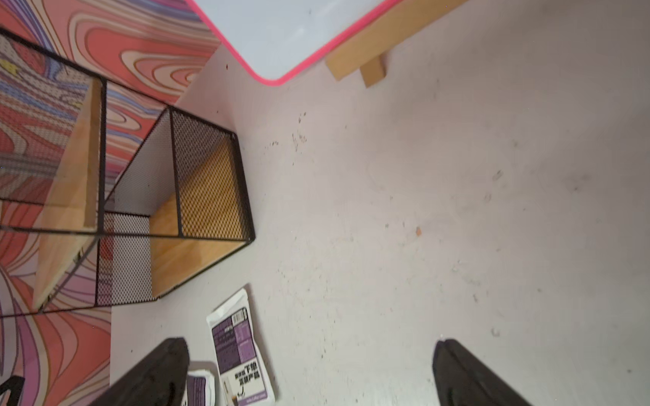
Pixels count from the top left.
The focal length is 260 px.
For the surface at (53,70) versus the surface at (221,131), closer to the camera is the surface at (221,131).
Going straight from the purple pouch at pixel (240,360) to the surface at (373,222) covers 9 inches.
The scene depth at the purple pouch at pixel (240,360) is 12 inches.
In this image, the depth of the surface at (373,222) is roughly 9 inches.
